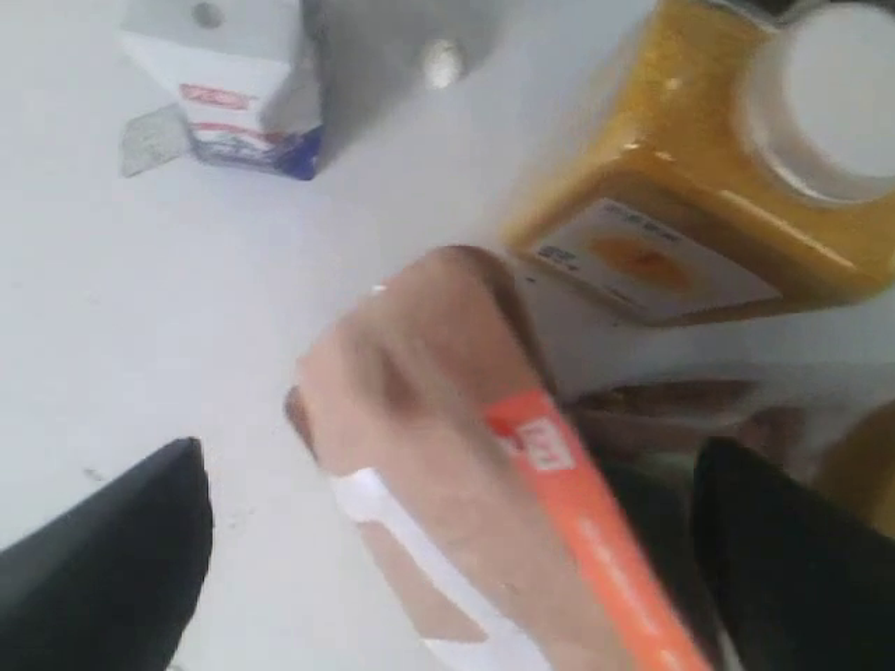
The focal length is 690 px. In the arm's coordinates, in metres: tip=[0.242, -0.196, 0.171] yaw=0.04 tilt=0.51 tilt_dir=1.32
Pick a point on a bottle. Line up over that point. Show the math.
Bottle: pixel (699, 183)
Spot straight below the gripper: (387, 434)
Offset right in the picture ≈ 0.068 m
Offset up in the picture ≈ 0.067 m
Picture right, in the arm's axes = (cos(yaw), sin(yaw)) = (cos(0.04), sin(0.04)) = (0.999, 0.040)
Picture up, in the arm's axes = (-sin(yaw), cos(yaw)) = (-0.040, 0.999)
Move = offset right × picture right + offset up × picture up = 0.068 × (0.999, 0.040) + 0.067 × (-0.040, 0.999) = (0.065, 0.070) m
Goal = tip + move = (0.242, -0.196) + (0.065, 0.070) = (0.307, -0.126) m
Distance to move = √(0.065² + 0.070²) = 0.096 m
Lined up before moving (within 0.02 m)? 0.096 ≥ 0.02, so no
